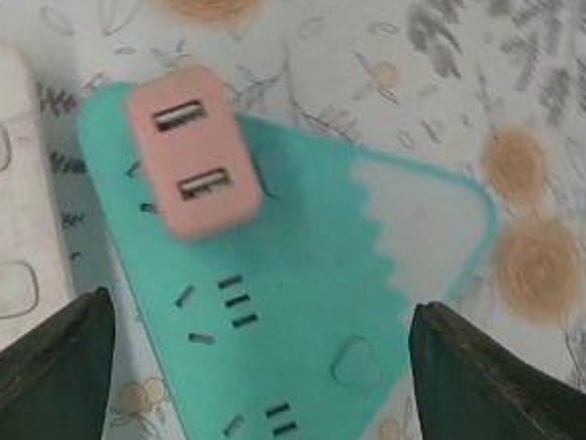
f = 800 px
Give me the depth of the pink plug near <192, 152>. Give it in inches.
The estimated depth of the pink plug near <192, 152> from the camera is 7.7 inches.
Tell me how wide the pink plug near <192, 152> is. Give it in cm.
In reality, the pink plug near <192, 152> is 2.5 centimeters wide.
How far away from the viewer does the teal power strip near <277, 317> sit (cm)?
The z-distance from the camera to the teal power strip near <277, 317> is 24.2 centimeters.
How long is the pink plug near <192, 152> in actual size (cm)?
At full length, the pink plug near <192, 152> measures close to 4.0 centimeters.
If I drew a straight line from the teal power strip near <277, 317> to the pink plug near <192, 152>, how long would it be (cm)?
The actual distance between the teal power strip near <277, 317> and the pink plug near <192, 152> is close to 6.9 centimeters.
